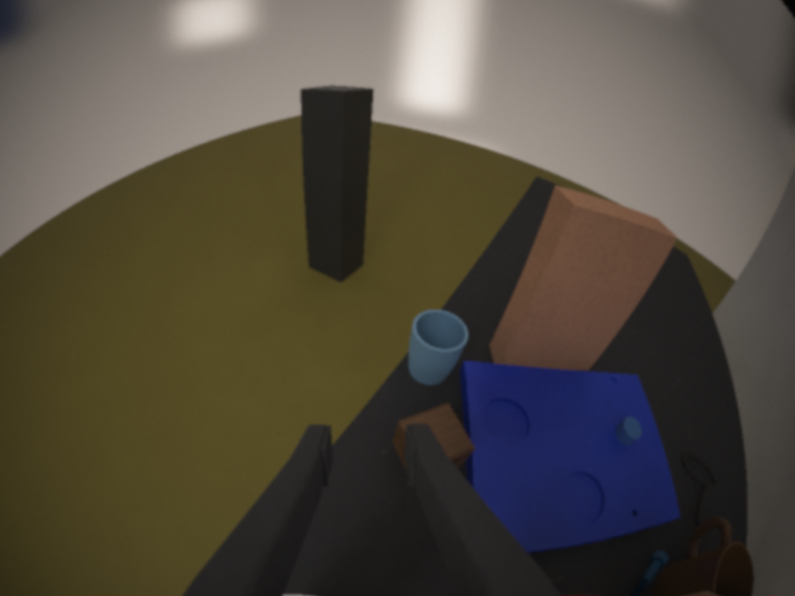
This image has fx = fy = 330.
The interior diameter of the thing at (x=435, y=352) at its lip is 41 millimetres.
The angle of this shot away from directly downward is 49°.
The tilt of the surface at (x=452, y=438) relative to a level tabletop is 0°.
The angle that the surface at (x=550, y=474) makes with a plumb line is 90°.
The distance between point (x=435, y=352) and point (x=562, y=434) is 135 millimetres.
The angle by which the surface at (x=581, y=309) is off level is 90°.
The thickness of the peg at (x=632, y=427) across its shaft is 24 millimetres.
